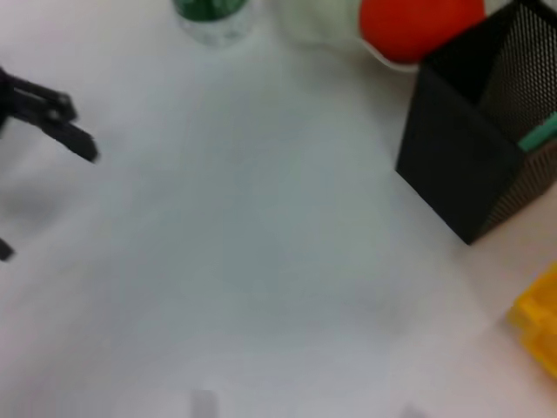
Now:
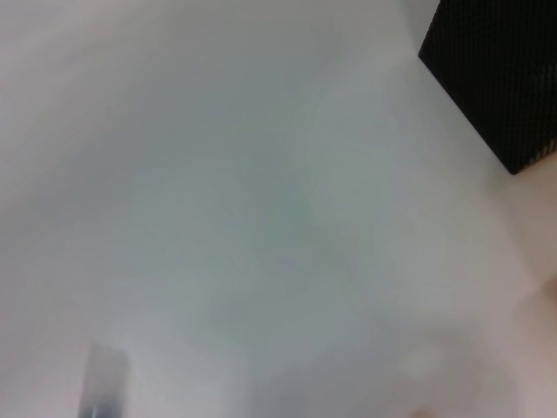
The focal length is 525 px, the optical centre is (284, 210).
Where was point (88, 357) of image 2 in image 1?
[194, 402]
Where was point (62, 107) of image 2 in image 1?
[156, 233]
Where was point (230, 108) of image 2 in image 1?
[268, 220]
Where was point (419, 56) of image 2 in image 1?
[395, 169]
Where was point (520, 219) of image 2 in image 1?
[477, 276]
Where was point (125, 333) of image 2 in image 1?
[216, 384]
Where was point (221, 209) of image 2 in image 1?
[270, 291]
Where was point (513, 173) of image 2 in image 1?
[468, 244]
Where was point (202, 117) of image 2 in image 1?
[250, 229]
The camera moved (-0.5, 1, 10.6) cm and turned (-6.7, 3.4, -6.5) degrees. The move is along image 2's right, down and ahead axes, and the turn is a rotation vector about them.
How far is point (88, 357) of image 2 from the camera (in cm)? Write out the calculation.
Match in image 1: (194, 402)
Lens distortion: small
Without the rotation = (194, 402) rotated by (6.7, -3.4, 6.5) degrees = (148, 324)
Disparity in x = 148 - 88 = 60 px
Pixels from centre = 148 - 284 = -136 px
Depth = (focal length * move right - pixels from centre * move ahead) / disparity = (525 * (-0.5) - (-136) * 10.6) / 60 = (-262.5 - (-1441.6)) / 60 = 1179.1 / 60 = 19.7 cm
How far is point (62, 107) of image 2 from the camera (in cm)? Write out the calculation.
Match in image 1: (156, 233)
Lens distortion: small
Without the rotation = (156, 233) rotated by (6.7, -3.4, 6.5) degrees = (124, 155)
Disparity in x = 124 - 62 = 62 px
Pixels from centre = 124 - 284 = -160 px
Depth = (focal length * move right - pixels from centre * move ahead) / disparity = (525 * (-0.5) - (-160) * 10.6) / 62 = (-262.5 - (-1696)) / 62 = 1433.5 / 62 = 23.1 cm
